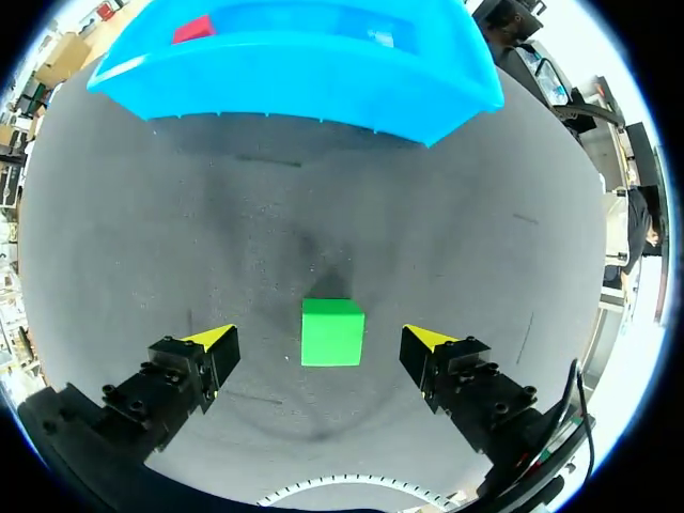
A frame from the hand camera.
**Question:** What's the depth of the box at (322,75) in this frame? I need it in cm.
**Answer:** 7.7

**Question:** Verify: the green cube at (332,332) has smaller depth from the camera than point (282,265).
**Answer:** yes

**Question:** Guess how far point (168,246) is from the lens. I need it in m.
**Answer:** 0.116

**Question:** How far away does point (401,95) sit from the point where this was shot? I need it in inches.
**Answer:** 3.2

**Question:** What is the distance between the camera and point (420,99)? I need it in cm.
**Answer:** 8.1

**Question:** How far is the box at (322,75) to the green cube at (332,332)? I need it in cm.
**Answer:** 11.5

